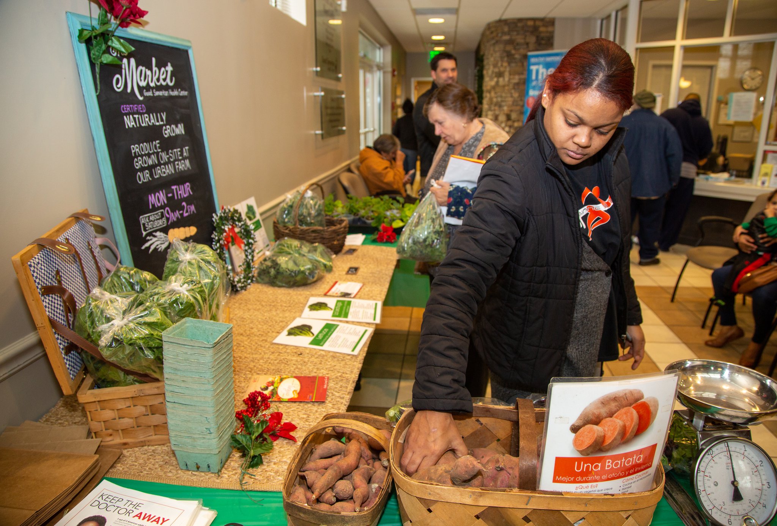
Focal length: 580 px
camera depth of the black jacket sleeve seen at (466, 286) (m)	1.05
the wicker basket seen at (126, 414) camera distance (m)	1.19
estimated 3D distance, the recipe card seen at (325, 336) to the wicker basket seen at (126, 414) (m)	0.63
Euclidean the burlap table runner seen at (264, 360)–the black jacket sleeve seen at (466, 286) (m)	0.74
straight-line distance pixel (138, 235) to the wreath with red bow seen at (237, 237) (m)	0.48
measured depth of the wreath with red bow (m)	2.09
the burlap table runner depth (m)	1.57
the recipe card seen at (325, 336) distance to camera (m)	1.71
